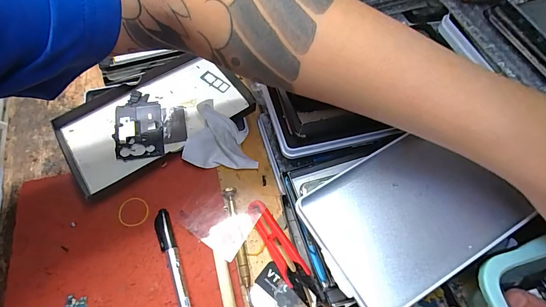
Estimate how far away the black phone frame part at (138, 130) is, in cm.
34.5
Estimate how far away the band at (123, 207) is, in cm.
31.4
